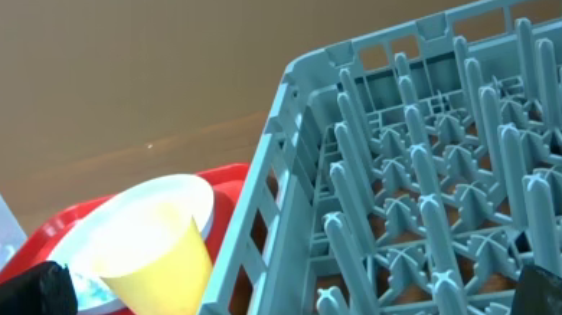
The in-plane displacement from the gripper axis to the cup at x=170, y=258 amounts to 7.8 cm to the left and 13.8 cm down.
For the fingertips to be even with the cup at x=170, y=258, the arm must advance 16.4 cm.
